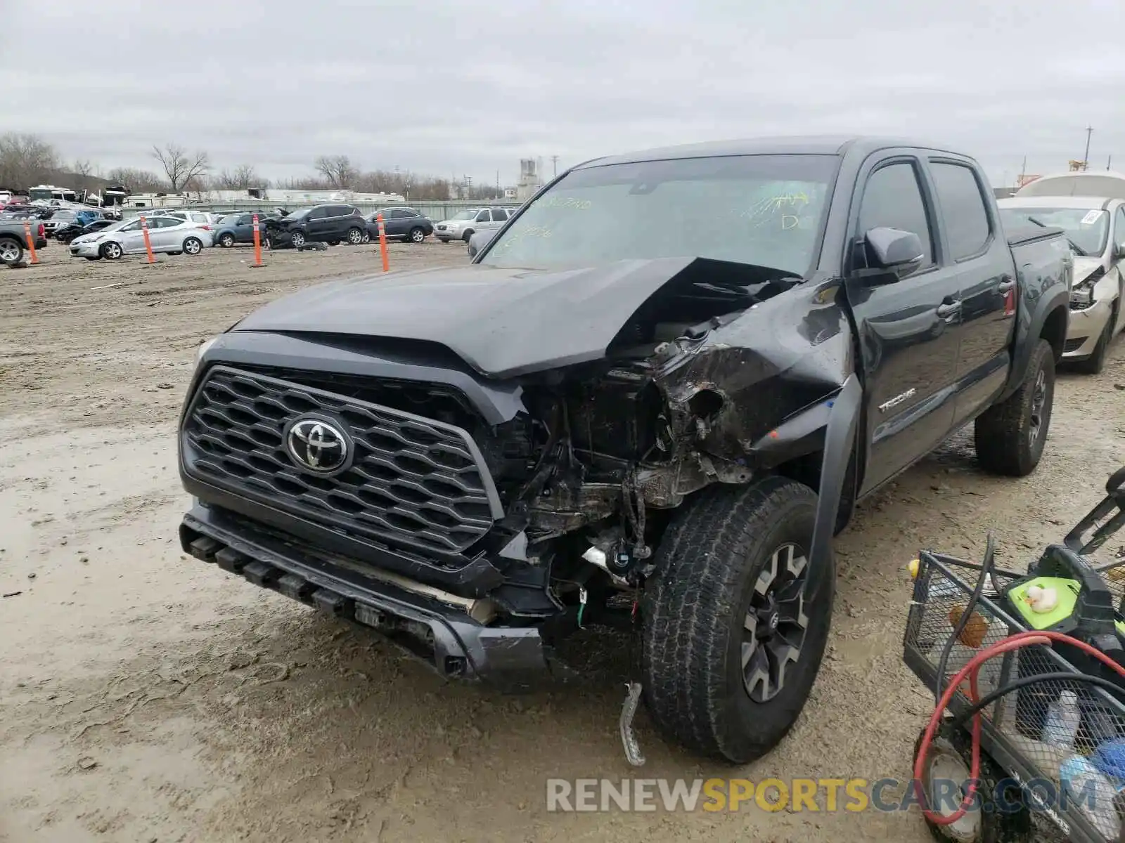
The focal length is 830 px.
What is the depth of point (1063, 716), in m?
1.923
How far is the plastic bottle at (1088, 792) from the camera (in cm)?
179.2
